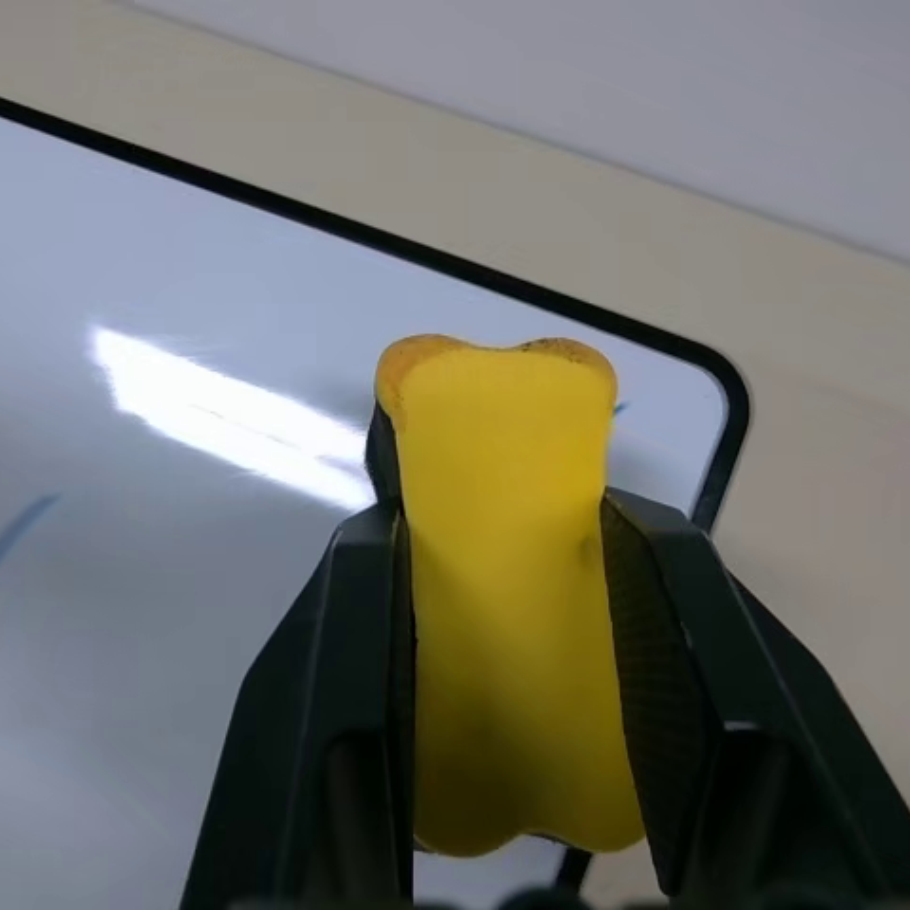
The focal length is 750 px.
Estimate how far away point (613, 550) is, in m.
0.09
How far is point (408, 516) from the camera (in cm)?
9.6
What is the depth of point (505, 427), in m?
0.10
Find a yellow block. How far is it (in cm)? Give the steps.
Location: (507, 624)
Edges: (495, 347), (524, 833)
Size in the image = sqrt((524 - 495)^2 + (833 - 347)^2) = 487 px
Physical size: about 6.1 cm
Distance from the camera = focal length * physical size / size in the image = 750 * 6.1 / 487 = 9.4 cm
